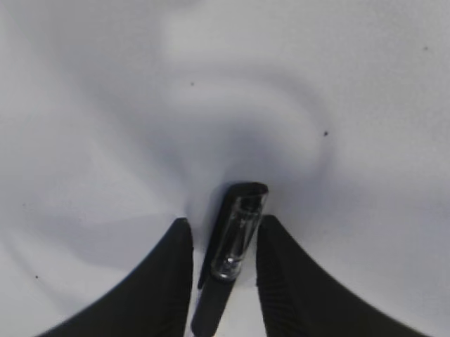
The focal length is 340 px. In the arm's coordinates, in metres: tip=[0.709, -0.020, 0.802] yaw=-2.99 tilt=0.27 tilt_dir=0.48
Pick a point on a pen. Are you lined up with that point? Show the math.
Pen: pixel (238, 232)
Spot straight below the gripper: (223, 227)
Error right in the picture: about 0.007 m
Error up in the picture: about 0.004 m
Picture right, in the arm's axes = (cos(yaw), sin(yaw)) = (cos(-2.99), sin(-2.99)) = (-0.989, -0.151)
Picture up, in the arm's axes = (-sin(yaw), cos(yaw)) = (0.151, -0.989)
Move = error right * picture right + error up * picture up = 0.007 * (-0.989, -0.151) + 0.004 * (0.151, -0.989) = (-0.006, -0.005) m
Goal = tip + move = (0.709, -0.020) + (-0.006, -0.005) = (0.703, -0.025) m
Distance to move = sqrt((-0.006)^2 + (-0.005)^2) = 0.008 m
Lined up (within 0.02 m)? 0.008 < 0.02, so yes
